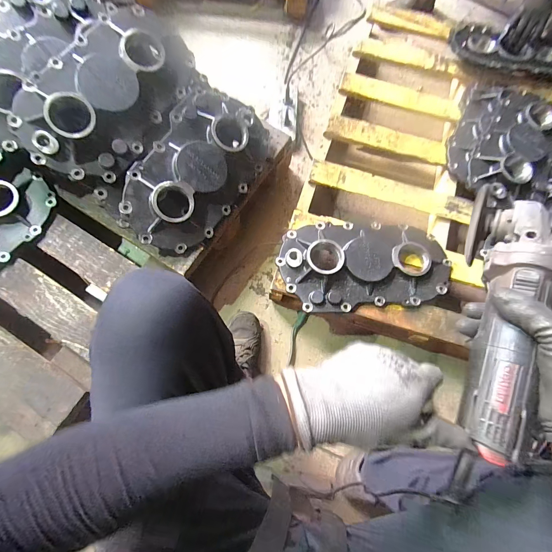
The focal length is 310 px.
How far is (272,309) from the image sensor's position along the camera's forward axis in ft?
2.699

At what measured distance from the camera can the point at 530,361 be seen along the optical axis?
0.931 ft

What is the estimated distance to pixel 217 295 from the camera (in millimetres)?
825

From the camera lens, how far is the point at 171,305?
0.310 meters

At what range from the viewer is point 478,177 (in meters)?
0.798

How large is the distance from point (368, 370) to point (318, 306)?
0.443 metres

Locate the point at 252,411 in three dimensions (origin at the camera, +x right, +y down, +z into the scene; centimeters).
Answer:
(-1.7, 9.8, 21.5)

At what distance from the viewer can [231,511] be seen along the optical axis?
31.6 centimetres

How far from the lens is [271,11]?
1.211 metres

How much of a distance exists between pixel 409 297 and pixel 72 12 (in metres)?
0.943

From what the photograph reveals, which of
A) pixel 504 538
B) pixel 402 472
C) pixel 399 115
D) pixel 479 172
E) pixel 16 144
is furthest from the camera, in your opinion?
pixel 399 115

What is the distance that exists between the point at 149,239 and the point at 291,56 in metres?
0.881

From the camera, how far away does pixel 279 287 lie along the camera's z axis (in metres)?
0.722

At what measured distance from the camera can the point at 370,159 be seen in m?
0.938

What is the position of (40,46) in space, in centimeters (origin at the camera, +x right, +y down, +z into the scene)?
(-46.6, -45.3, 61.2)

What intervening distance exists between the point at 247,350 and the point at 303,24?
1.191 meters

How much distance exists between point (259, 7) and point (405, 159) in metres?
0.867

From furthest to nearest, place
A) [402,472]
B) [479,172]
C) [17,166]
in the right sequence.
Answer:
[479,172]
[17,166]
[402,472]

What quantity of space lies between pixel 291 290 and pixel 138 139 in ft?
1.551

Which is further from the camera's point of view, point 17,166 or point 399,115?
point 399,115

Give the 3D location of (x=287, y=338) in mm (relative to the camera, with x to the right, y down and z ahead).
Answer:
(31, 165, 794)

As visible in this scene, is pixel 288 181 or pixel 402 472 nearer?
pixel 402 472

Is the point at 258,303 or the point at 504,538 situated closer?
the point at 504,538
